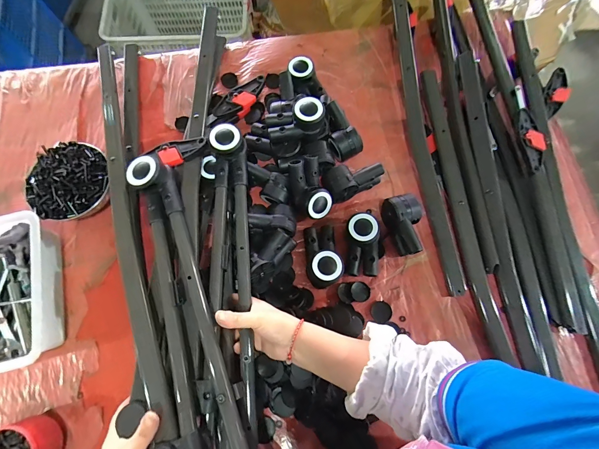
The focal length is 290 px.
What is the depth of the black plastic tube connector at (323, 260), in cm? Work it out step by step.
Edge pixels: (312, 226), (329, 286)
True size ~ 10.6 cm
Apparent size = sqrt((329 - 312)**2 + (286 - 226)**2) = 62 px
Depth = focal length * true size / apparent size = 290 * 10.6 / 62 = 49.6 cm
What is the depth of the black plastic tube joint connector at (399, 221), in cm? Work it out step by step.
Edge pixels: (401, 194), (401, 256)
True size ~ 10.7 cm
Apparent size = 256 - 194 = 62 px
Depth = focal length * true size / apparent size = 290 * 10.7 / 62 = 50.0 cm
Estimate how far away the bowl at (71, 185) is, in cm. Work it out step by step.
Edge pixels: (25, 181), (108, 181)
True size ~ 15.3 cm
Apparent size = 108 - 25 = 83 px
Depth = focal length * true size / apparent size = 290 * 15.3 / 83 = 53.5 cm
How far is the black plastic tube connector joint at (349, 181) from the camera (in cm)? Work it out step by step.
Edge pixels: (327, 190), (381, 163)
True size ~ 11.0 cm
Apparent size = sqrt((381 - 327)**2 + (190 - 163)**2) = 60 px
Depth = focal length * true size / apparent size = 290 * 11.0 / 60 = 53.2 cm
